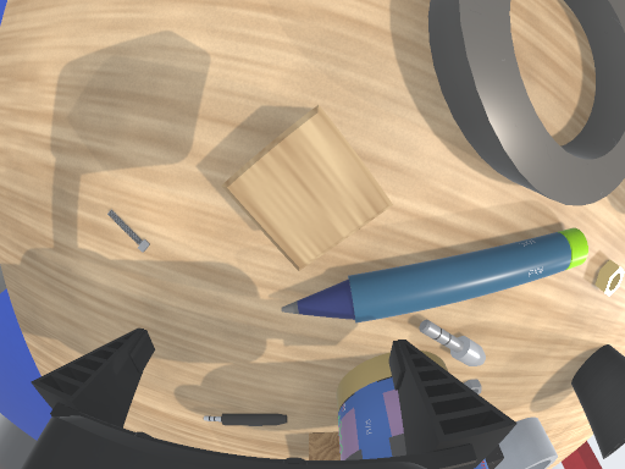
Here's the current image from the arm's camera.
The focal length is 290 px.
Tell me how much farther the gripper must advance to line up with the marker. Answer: approx. 0.8 centimeters
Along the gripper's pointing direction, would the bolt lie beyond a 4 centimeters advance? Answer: nope
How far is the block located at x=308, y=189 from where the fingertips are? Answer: approx. 6.6 centimeters
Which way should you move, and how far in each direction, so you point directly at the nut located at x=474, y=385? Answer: right 11.6 centimeters, down 5.9 centimeters
